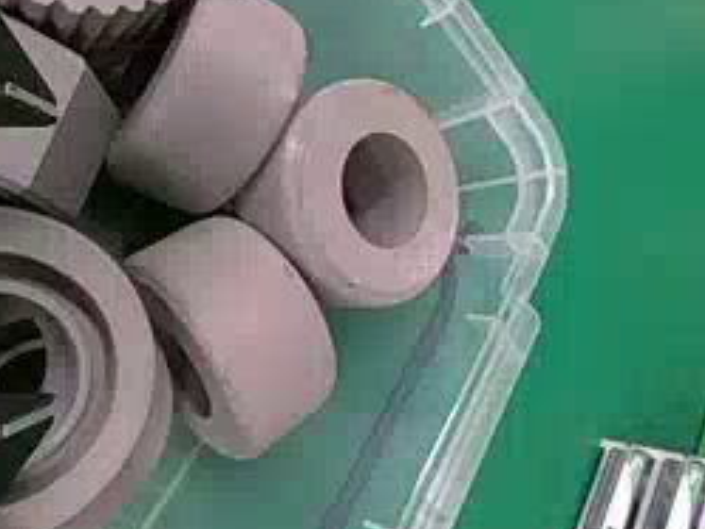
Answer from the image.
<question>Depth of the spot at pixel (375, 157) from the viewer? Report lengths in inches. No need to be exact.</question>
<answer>11in</answer>
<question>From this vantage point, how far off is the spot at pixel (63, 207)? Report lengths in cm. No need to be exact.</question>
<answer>22cm</answer>
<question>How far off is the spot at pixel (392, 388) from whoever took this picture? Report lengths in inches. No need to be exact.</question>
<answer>10in</answer>
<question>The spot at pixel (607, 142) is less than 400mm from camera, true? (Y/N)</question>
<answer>N</answer>
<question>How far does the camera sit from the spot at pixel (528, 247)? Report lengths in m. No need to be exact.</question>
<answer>0.27m</answer>
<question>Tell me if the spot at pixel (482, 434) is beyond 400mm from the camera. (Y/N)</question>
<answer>N</answer>
